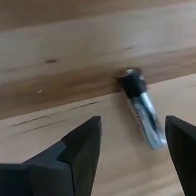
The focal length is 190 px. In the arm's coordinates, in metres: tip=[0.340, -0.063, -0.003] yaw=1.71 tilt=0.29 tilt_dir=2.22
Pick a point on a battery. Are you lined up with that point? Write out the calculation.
Battery: pixel (142, 107)
Where the gripper would land: (130, 118)
Gap right in the picture ≈ 0.004 m
Gap up in the picture ≈ 0.009 m
Picture right, in the arm's axes = (cos(yaw), sin(yaw)) = (cos(1.71), sin(1.71)) = (-0.139, 0.990)
Picture up, in the arm's axes = (-sin(yaw), cos(yaw)) = (-0.990, -0.139)
Move = gap right * picture right + gap up * picture up = 0.004 * (-0.139, 0.990) + 0.009 * (-0.990, -0.139) = (-0.009, 0.003) m
Target = tip + move = (0.340, -0.063) + (-0.009, 0.003) = (0.331, -0.060) m
Length of the move = sqrt((-0.009)^2 + 0.003^2) = 0.009 m
Lined up (within 0.02 m)? 0.009 < 0.02, so yes
